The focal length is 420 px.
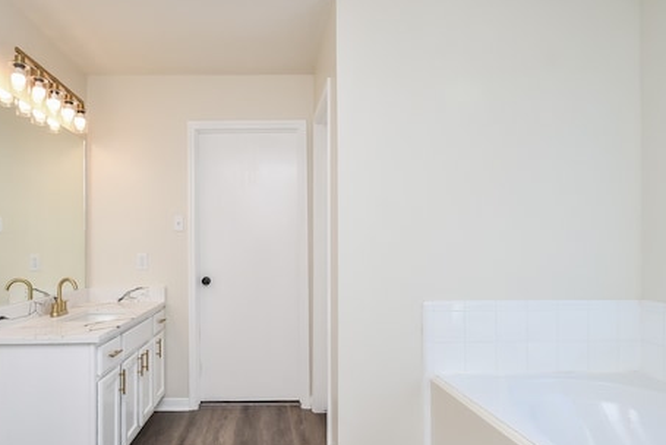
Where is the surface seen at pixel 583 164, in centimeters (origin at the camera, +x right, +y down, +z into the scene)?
(124, -29, 230)

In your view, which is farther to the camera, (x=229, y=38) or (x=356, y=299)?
(x=229, y=38)

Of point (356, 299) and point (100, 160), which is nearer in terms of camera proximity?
point (356, 299)

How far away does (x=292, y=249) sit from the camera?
10.4 ft

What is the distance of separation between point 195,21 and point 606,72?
218 cm

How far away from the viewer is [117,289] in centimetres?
285

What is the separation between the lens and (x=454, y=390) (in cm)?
193

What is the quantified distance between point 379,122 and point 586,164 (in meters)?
1.07

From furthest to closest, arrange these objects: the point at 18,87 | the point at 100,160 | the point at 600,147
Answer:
the point at 100,160, the point at 600,147, the point at 18,87

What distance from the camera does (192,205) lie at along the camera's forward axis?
2.98 metres

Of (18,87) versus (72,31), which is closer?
(18,87)

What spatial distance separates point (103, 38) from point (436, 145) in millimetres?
2057

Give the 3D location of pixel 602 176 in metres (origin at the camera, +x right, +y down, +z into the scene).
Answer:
(1.34, -0.23, 2.31)

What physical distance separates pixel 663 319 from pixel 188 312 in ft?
9.00

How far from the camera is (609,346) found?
7.48 ft

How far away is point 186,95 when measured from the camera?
3.05 m

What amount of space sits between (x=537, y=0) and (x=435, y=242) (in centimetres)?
132

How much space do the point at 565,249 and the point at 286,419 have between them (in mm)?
1998

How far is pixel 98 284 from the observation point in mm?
2848

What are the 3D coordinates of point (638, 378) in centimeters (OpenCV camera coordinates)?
(146, 76, 220)

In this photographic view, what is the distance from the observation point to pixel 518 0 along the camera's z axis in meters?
2.28

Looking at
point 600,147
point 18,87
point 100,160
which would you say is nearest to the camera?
point 18,87
